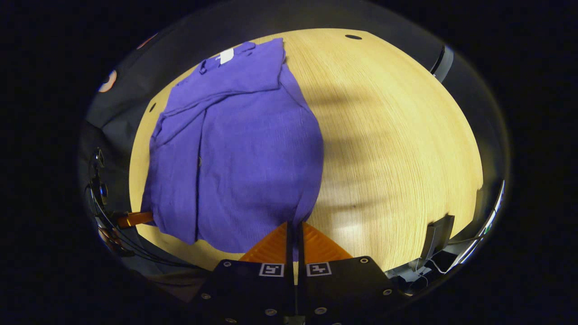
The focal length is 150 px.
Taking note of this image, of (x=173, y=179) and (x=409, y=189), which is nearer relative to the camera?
(x=409, y=189)

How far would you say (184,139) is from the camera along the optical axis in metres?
0.21

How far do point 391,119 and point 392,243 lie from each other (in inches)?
7.64

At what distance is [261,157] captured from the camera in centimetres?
17.6

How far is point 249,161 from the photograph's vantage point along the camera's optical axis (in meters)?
0.18

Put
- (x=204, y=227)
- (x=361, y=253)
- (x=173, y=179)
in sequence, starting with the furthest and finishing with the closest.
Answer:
(x=173, y=179) > (x=204, y=227) > (x=361, y=253)

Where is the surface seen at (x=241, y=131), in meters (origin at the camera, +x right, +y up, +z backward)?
(-0.067, 0.055, -0.189)

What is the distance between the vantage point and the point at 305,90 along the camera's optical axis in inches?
7.64

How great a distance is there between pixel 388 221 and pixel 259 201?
0.16m

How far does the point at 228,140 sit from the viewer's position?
0.19 meters

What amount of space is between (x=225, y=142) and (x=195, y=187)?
9.0cm

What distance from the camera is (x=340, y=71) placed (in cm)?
19.2

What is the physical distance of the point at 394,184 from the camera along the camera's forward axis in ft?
0.47

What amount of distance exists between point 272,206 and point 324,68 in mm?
268

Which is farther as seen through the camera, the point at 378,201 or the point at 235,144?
the point at 235,144

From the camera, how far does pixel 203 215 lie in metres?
0.17

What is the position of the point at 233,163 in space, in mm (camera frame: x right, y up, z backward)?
(-74, 4, -181)

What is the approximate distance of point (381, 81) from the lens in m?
0.17

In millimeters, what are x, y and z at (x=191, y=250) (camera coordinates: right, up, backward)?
(-186, -180, -181)

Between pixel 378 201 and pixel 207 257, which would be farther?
pixel 207 257

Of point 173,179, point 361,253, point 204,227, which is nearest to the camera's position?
point 361,253

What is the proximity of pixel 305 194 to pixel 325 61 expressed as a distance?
0.907ft

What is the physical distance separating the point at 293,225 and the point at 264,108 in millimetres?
179
